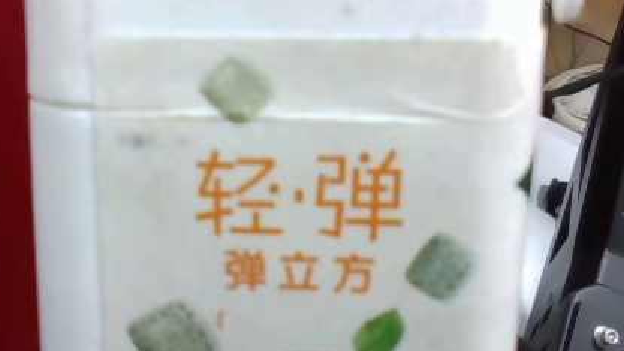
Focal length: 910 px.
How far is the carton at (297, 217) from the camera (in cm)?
7.6
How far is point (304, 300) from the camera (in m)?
0.075
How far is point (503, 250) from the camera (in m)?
0.075
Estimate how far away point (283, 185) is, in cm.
7.4
